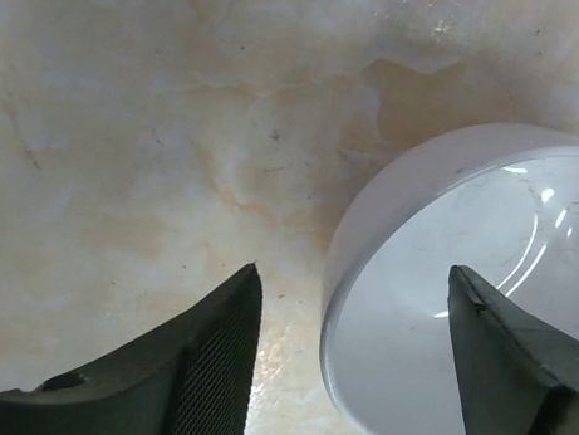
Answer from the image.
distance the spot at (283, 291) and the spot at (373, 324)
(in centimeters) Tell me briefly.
Roughly 3.7 centimeters.
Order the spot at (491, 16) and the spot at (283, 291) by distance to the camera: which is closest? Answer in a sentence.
It looks like the spot at (491, 16) is nearer.
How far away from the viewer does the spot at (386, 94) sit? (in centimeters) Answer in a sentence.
The camera is 16.2 centimeters from the spot at (386, 94).
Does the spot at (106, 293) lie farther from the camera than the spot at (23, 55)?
Yes.
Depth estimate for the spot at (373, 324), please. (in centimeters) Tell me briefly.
Around 17.4 centimeters.
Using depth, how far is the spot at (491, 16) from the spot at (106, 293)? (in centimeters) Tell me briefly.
Roughly 14.9 centimeters in a straight line.
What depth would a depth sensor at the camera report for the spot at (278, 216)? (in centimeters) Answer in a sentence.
The depth is 18.0 centimeters.
